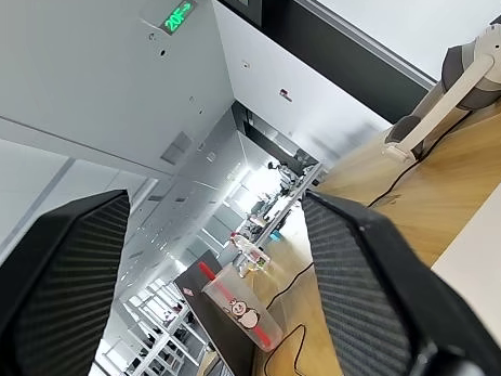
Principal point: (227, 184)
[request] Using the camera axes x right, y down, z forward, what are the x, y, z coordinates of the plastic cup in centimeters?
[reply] (0.5, 21.3, 65.0)
